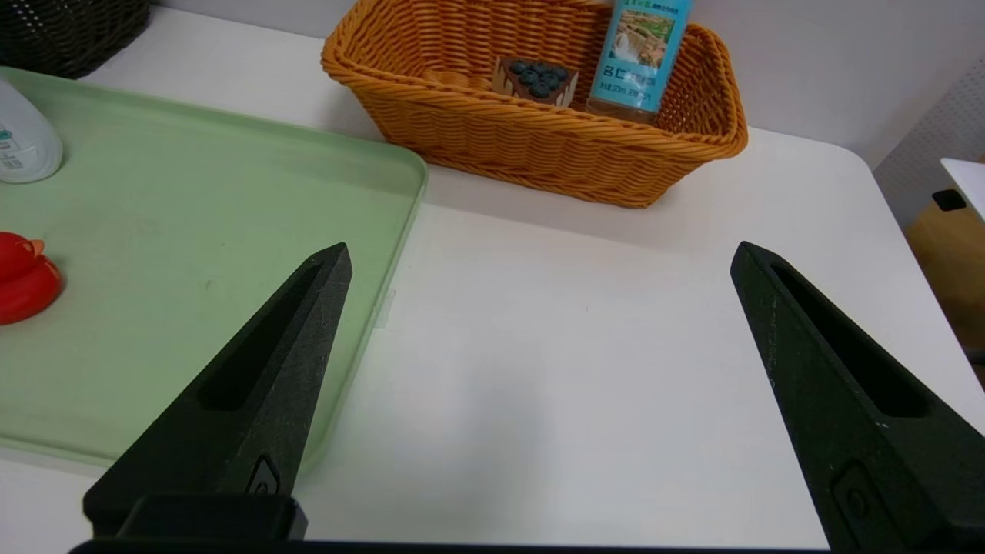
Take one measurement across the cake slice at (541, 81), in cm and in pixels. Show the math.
True size ~ 6.9 cm
Edges: (493, 71), (575, 89)
Apparent size = sqrt((575 - 493)**2 + (89 - 71)**2) = 84 px
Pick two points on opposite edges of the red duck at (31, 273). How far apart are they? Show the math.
True size ~ 4.2 cm
Edges: (31, 239), (31, 316)
Apparent size = 316 - 239 = 77 px
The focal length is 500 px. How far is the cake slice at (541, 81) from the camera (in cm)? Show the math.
Distance = focal length * true size / apparent size = 500 * 6.9 / 84 = 41.1 cm
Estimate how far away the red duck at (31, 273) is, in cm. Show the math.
Distance = focal length * true size / apparent size = 500 * 4.2 / 77 = 27.3 cm
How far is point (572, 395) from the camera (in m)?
0.289
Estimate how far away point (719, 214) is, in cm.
41.3
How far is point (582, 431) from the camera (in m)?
0.276
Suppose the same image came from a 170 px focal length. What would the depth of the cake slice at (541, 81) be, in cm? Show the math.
Distance = focal length * true size / apparent size = 170 * 6.9 / 84 = 14.0 cm
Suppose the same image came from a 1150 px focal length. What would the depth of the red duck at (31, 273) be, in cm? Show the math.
Distance = focal length * true size / apparent size = 1150 * 4.2 / 77 = 62.7 cm
